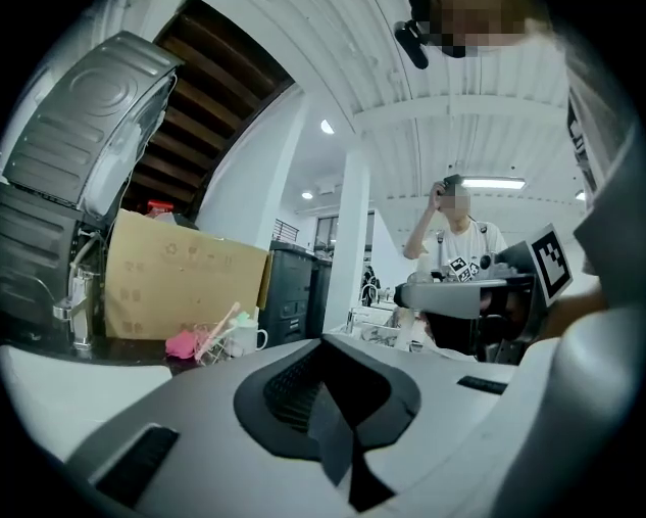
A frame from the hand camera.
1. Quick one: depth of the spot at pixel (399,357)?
It's roughly 6 cm from the lens.
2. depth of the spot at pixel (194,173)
The spot at pixel (194,173) sits about 131 cm away.
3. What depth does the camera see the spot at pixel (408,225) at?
I'd say 371 cm.
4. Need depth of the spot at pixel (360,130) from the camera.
Roughly 139 cm.
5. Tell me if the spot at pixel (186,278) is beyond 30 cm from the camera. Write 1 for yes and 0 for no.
1
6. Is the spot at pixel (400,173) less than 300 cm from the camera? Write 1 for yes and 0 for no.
1
